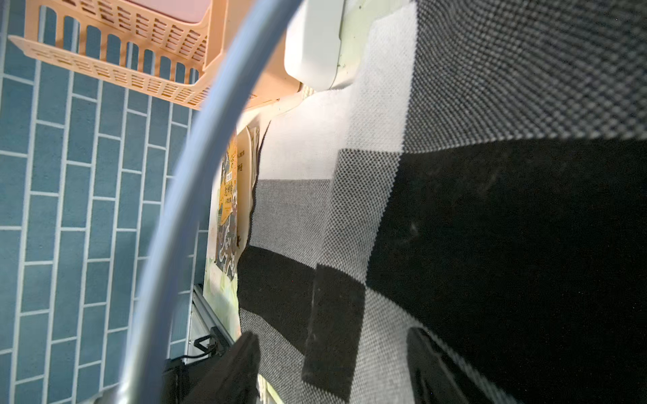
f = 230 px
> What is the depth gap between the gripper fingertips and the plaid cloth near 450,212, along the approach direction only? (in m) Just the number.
0.032
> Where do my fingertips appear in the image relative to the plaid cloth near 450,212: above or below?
below
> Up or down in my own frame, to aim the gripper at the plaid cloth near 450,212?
up
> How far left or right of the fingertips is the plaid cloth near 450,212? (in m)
0.057 to the right
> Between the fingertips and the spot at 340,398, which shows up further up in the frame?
the fingertips
